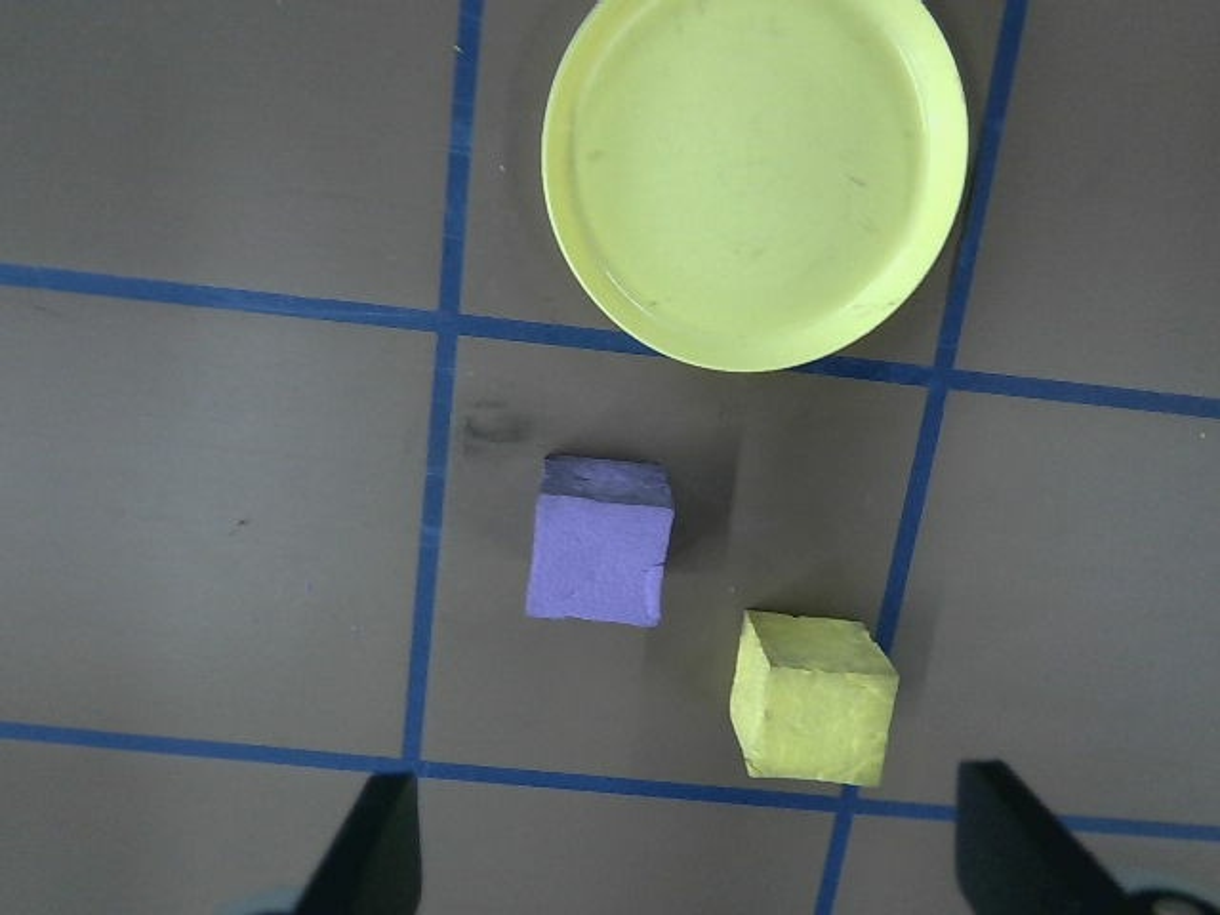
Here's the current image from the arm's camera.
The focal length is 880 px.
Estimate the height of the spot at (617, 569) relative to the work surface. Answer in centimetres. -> ~6.5cm.
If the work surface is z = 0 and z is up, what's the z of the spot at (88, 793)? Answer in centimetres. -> ~0.0cm.
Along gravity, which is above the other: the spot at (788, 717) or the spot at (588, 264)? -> The spot at (788, 717).
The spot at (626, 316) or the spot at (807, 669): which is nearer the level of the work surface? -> The spot at (626, 316).
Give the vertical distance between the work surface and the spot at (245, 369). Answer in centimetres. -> ~0.0cm.
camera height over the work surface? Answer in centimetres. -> ~42.9cm.
